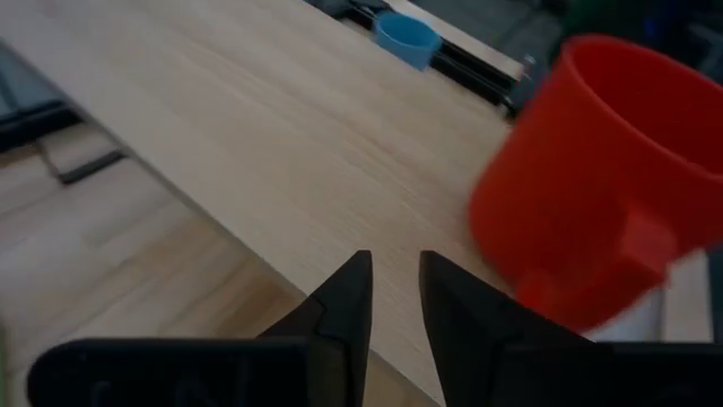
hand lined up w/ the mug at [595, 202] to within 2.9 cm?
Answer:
no
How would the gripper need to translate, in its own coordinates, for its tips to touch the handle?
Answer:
Should be 6.9 cm to the right, 2.4 cm down and 1.6 cm forward.
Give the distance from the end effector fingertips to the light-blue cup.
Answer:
41.0 cm.
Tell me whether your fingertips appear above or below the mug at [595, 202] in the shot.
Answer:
The fingertips appear below the mug at [595, 202] in the shot.
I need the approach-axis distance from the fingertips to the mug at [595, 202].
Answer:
I'd say 2.2 cm.
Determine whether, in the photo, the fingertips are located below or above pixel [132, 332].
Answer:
In the photo, the fingertips are above pixel [132, 332].
